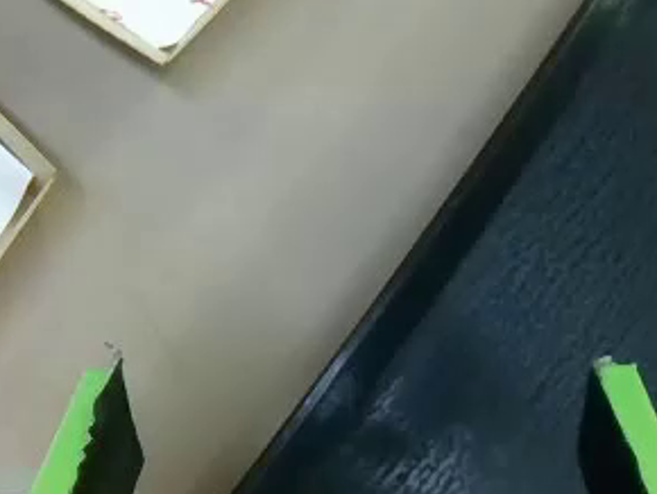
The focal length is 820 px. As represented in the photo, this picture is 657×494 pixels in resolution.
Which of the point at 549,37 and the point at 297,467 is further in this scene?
the point at 549,37

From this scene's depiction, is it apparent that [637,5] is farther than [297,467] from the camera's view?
Yes

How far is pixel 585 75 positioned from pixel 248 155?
0.378 ft

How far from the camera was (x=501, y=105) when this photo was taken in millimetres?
263

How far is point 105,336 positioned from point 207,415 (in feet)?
0.129

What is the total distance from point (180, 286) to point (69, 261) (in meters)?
0.035

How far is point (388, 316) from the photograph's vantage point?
0.230 meters

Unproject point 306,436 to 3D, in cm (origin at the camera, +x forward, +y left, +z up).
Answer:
(23.3, 0.6, -5.5)

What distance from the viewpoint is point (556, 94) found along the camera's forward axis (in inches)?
9.94

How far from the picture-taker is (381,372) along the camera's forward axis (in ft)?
0.810

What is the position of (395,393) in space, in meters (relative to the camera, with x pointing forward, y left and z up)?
(0.248, -0.020, -0.045)

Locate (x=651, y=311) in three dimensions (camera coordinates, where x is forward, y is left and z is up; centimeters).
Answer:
(26.0, -10.7, -2.3)

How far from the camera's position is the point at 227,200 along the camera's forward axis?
0.252 metres

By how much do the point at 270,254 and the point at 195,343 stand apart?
0.117 ft

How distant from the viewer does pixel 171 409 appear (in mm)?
246

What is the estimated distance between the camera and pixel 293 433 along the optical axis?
0.726 feet

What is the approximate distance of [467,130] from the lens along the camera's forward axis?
0.262 m

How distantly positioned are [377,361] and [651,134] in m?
0.122

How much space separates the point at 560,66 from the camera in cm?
24.3

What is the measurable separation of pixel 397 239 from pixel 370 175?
2.2 cm
